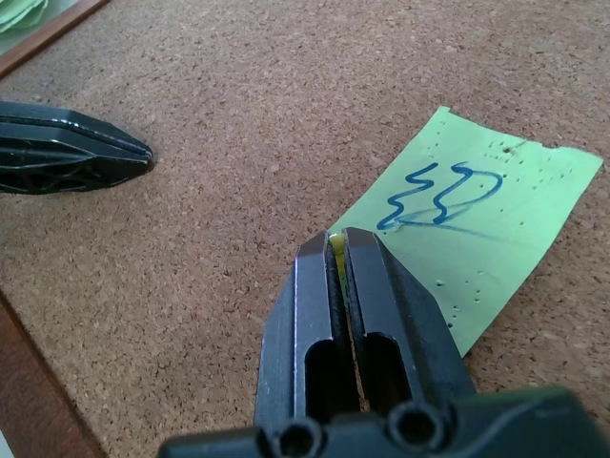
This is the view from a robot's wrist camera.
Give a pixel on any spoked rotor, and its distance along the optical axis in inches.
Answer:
I can't spot any spoked rotor.
The spot at pixel (49,313) to the green note @ (477,230), how far? Measure in inches. No need to be exact.
Answer:
around 6 in
